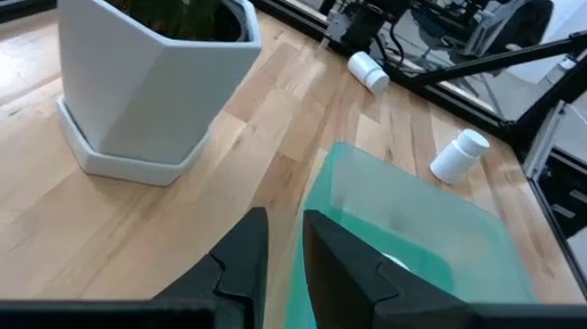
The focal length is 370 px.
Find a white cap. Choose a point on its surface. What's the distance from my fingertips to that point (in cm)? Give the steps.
Where the fingertips would meet: pixel (290, 229), depth: about 11.0 cm
White cap: pixel (472, 142), depth: about 45.9 cm
Ahead = object depth - fingertip depth = 45.9 - 11.0 = 34.9 cm
Right of the fingertips: about 26.1 cm
Down from the fingertips: about -4.7 cm
Distance = sqrt(ahead^2 + right^2 + down^2) = sqrt(34.9^2 + 26.1^2 + (-4.7)^2) = 43.8 cm
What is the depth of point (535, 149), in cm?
66.9
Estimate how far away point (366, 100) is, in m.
0.612
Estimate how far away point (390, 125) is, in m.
0.576
